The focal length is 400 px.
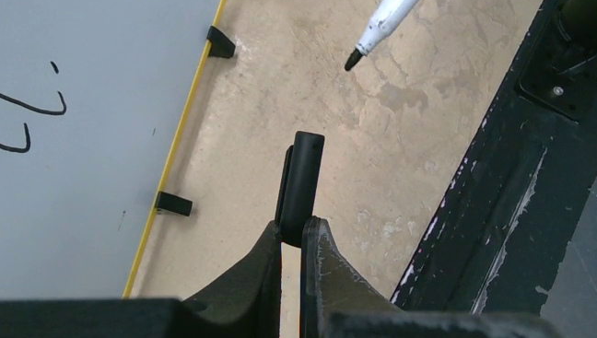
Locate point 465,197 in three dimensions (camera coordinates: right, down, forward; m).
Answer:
(0.148, 0.025, 0.342)

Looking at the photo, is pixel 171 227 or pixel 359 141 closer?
pixel 171 227

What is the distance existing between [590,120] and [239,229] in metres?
0.341

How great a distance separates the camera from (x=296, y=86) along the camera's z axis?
0.367m

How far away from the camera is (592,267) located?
0.323 m

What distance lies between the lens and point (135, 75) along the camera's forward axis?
284mm

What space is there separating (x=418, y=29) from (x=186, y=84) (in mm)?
230

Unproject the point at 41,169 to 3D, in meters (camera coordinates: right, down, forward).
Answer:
(-0.146, 0.000, 0.233)

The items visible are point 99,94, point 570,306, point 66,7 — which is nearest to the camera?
point 66,7

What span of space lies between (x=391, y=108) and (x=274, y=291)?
1.008 ft

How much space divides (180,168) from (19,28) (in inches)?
6.24

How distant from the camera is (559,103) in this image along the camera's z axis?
356 mm

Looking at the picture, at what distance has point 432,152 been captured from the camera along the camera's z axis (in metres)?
0.354

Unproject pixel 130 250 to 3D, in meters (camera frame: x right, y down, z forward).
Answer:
(-0.124, 0.060, 0.300)

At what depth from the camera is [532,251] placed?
0.326m

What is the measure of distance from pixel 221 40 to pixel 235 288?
1.008 ft

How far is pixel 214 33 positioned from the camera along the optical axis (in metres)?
0.347

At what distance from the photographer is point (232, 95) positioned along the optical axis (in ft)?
1.195

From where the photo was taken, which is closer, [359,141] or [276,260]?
[276,260]

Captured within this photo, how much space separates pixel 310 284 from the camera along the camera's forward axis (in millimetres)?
87

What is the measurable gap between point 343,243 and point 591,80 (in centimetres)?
28.9

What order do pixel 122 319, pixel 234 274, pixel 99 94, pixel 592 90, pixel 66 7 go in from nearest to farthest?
pixel 122 319
pixel 234 274
pixel 66 7
pixel 99 94
pixel 592 90

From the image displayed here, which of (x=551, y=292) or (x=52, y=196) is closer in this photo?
(x=52, y=196)
